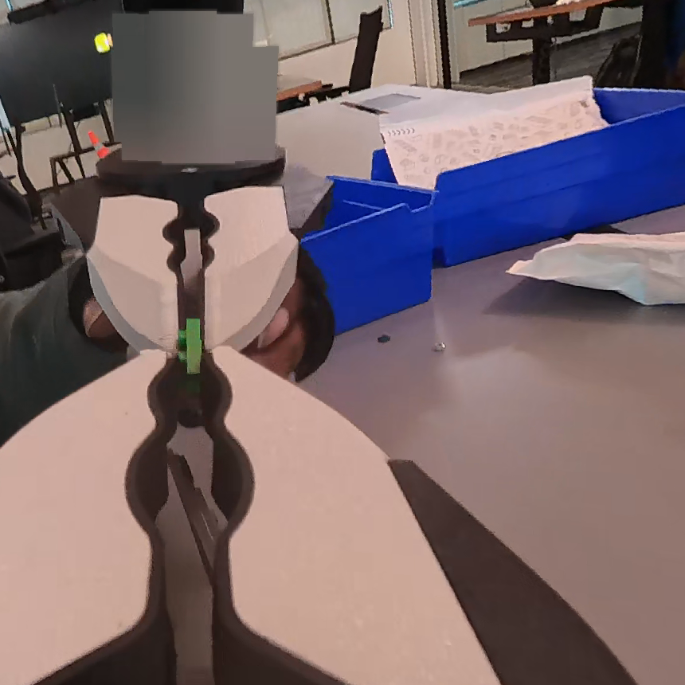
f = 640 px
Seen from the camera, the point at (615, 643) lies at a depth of 294 mm.
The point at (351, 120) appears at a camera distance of 1571 mm.
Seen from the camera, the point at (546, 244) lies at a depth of 755 mm.
